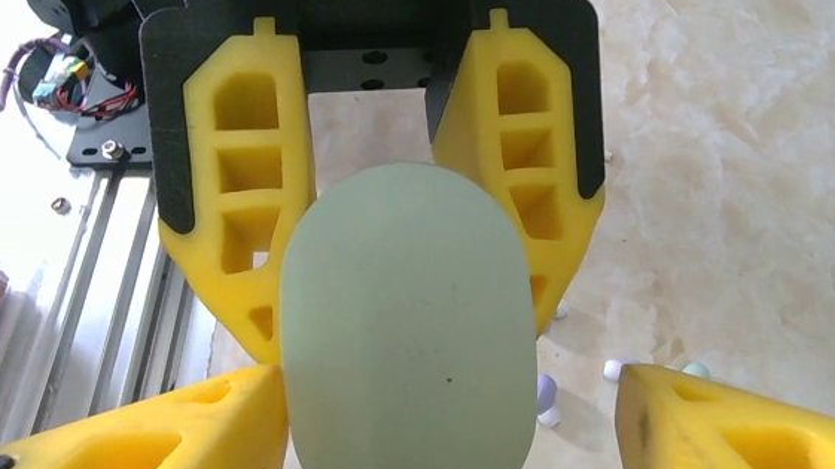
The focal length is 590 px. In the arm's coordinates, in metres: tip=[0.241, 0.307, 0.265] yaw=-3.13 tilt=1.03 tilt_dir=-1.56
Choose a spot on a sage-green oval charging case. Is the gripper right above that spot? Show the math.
Sage-green oval charging case: pixel (404, 347)
Spot straight below the gripper: (453, 395)
Gap right in the picture ≈ -0.007 m
Gap up in the picture ≈ 0.004 m
Picture right, in the arm's axes = (cos(yaw), sin(yaw)) = (cos(-3.13), sin(-3.13)) = (-1.000, -0.012)
Picture up, in the arm's axes = (-sin(yaw), cos(yaw)) = (0.012, -1.000)
Move = gap right * picture right + gap up * picture up = -0.007 * (-1.000, -0.012) + 0.004 * (0.012, -1.000) = (0.007, -0.004) m
Goal = tip + move = (0.241, 0.307) + (0.007, -0.004) = (0.248, 0.303) m
Length of the move = sqrt(0.007^2 + (-0.004)^2) = 0.008 m
Lined up (within 0.02 m)? 0.008 < 0.02, so yes
